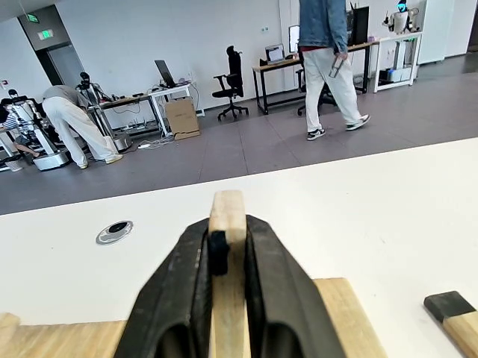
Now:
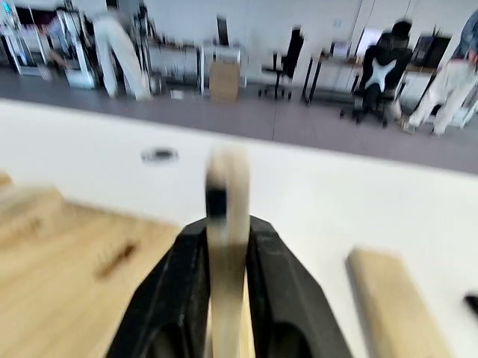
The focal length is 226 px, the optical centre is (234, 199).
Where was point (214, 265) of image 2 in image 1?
on the gripper
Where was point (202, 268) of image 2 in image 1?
on the gripper
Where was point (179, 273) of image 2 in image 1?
on the gripper
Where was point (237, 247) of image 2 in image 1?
on the gripper
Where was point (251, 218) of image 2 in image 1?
on the gripper
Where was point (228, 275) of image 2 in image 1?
on the gripper
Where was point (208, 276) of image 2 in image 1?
on the gripper
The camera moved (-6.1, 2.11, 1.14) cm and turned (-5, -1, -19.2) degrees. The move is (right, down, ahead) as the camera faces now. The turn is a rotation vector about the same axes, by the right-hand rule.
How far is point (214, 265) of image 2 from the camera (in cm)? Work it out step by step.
Same point in image 1: it moves with the camera, so can't triangulate
Depth by eye: about 7.6 cm
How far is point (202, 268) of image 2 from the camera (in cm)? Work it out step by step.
Same point in image 1: it moves with the camera, so can't triangulate
Depth by eye: about 7.0 cm
